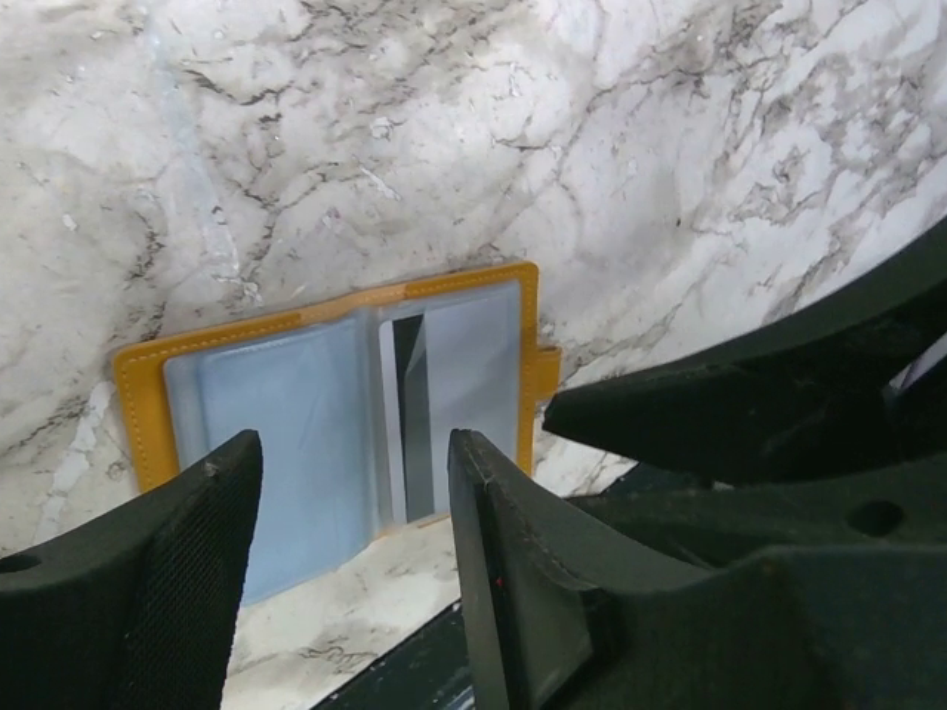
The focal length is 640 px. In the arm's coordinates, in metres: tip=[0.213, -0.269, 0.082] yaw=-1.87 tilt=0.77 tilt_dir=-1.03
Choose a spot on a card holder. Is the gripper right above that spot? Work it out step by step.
Card holder: pixel (400, 363)
Where the gripper would land: (249, 365)
Offset right in the picture: about 0.055 m
Offset up in the picture: about -0.007 m
Picture right, in the arm's axes = (cos(yaw), sin(yaw)) = (cos(-1.87), sin(-1.87)) = (-0.295, -0.956)
Picture up, in the arm's axes = (-sin(yaw), cos(yaw)) = (0.956, -0.295)
Move = offset right * picture right + offset up * picture up = 0.055 * (-0.295, -0.956) + (-0.007) * (0.956, -0.295) = (-0.023, -0.051) m
Target = tip + move = (0.213, -0.269) + (-0.023, -0.051) = (0.190, -0.320) m
Distance to move = sqrt((-0.023)^2 + (-0.051)^2) = 0.056 m
Lined up (within 0.02 m)? 0.056 >= 0.02, so no
